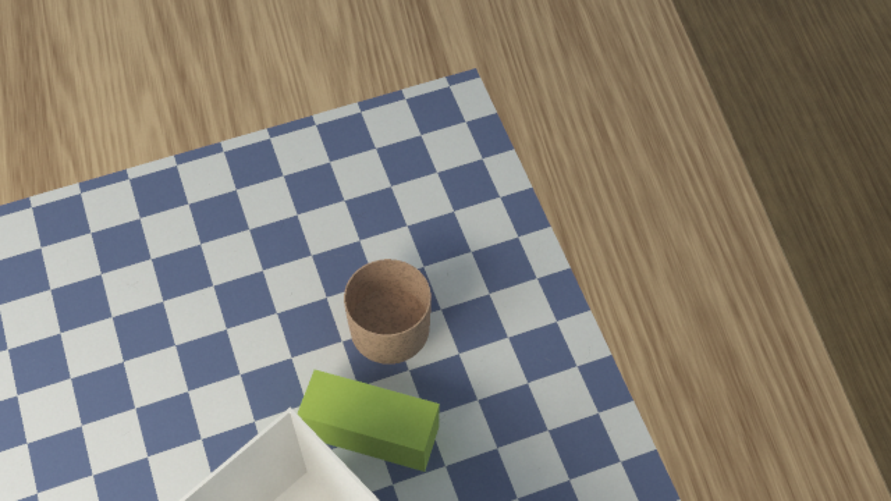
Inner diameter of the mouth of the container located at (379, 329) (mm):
55 millimeters
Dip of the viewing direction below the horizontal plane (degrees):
60°
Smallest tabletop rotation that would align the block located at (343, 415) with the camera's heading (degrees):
74°
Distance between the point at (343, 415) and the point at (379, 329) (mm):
83 millimeters
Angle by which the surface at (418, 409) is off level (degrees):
0°
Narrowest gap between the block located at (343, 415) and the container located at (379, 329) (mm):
31 millimeters
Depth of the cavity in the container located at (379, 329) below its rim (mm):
39 millimeters
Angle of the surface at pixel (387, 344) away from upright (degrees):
1°
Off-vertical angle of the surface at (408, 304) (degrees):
89°
